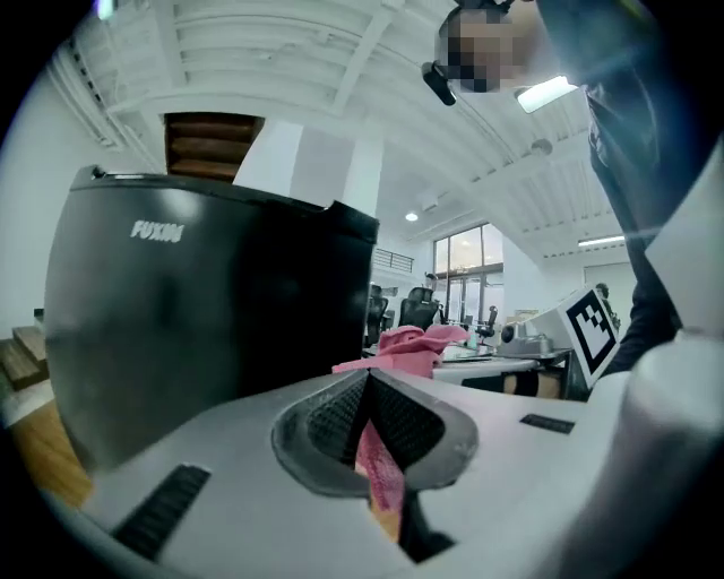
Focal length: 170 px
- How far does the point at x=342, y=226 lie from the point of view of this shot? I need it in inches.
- 6.8 inches from the camera.
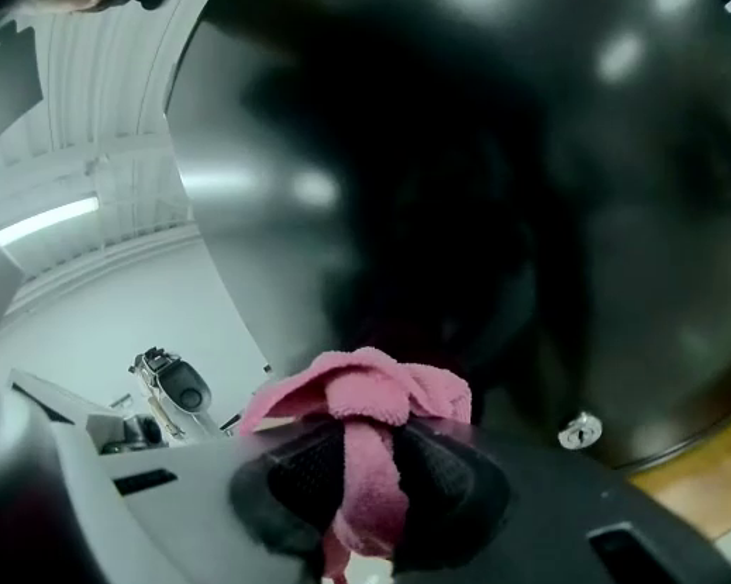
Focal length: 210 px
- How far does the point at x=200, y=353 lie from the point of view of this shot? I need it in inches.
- 93.9 inches from the camera.
